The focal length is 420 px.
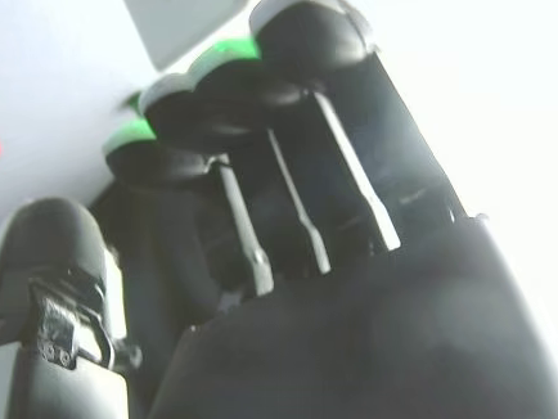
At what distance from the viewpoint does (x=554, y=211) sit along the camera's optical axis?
507 mm

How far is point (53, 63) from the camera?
11.94 inches

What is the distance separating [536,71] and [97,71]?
0.463 metres

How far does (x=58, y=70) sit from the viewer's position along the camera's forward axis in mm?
313

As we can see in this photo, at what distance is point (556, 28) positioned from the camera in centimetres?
44.9

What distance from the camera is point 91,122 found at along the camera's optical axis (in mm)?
415

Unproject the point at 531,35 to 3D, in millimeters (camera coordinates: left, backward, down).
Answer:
(-281, -460, -194)

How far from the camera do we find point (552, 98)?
1.555 feet

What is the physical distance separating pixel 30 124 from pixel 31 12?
12.9 cm

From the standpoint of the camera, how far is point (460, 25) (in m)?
0.485

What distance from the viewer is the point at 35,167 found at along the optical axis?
0.428 metres

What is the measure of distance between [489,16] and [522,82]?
0.086 m

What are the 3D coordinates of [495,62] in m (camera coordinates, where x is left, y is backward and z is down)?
(-0.253, -0.486, -0.172)

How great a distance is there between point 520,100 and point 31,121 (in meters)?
0.514

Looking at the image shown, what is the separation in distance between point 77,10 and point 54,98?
96 mm

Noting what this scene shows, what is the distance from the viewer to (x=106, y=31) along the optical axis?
30.5cm

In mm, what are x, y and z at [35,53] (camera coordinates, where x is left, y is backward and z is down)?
(166, -282, -107)
